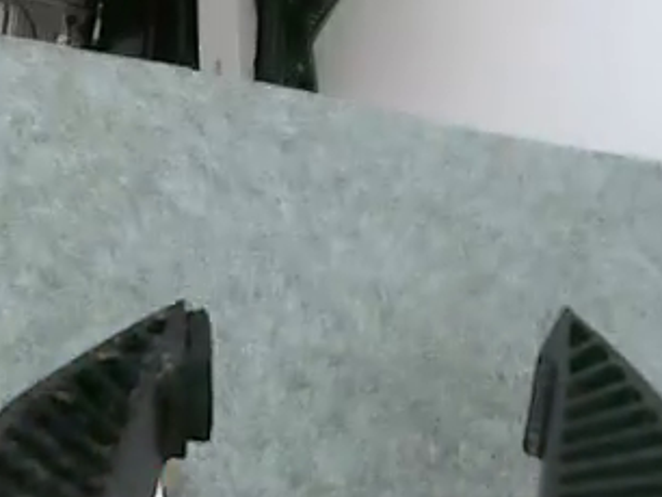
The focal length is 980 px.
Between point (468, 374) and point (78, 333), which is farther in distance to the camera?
point (468, 374)

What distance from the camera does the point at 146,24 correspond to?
1070 millimetres

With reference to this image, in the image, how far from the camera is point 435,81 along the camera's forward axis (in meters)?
0.812

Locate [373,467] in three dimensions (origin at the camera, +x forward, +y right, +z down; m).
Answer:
(0.359, 0.015, 0.078)

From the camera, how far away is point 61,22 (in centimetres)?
112.0

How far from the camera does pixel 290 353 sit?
365mm

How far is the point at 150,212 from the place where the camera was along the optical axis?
14.51 inches

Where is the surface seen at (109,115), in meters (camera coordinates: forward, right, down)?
(0.379, -0.087, -0.052)

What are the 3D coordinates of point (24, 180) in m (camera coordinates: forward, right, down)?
(0.356, -0.113, -0.025)

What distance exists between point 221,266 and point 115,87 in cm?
8.6

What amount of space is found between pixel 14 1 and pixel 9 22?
0.108ft

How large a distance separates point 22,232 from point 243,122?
0.102 m

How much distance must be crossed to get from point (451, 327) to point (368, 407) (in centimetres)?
5.0

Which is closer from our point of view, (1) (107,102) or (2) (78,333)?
(2) (78,333)

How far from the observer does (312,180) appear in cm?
40.0

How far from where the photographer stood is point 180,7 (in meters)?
1.080

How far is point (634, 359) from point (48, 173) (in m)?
0.245

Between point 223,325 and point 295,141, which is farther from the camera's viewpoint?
point 295,141

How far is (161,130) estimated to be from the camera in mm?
384

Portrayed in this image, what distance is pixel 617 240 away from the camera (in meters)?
0.439

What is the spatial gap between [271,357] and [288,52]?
2.269ft
